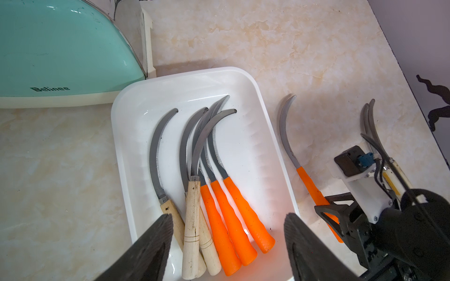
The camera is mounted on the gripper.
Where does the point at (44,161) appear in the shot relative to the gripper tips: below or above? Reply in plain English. The point at (44,161) appears above the gripper tips in the shot.
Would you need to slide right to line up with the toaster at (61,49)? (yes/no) no
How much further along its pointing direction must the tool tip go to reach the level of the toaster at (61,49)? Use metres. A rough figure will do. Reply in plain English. The along-axis distance from the fingertips to the toaster at (61,49) works out to 0.13 m.
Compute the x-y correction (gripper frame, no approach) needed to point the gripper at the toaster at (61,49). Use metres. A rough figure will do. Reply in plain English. To line the gripper up with the toaster at (61,49) in its own frame, it should move 0.19 m to the left and 0.09 m up.
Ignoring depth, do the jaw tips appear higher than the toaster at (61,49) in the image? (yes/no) No.
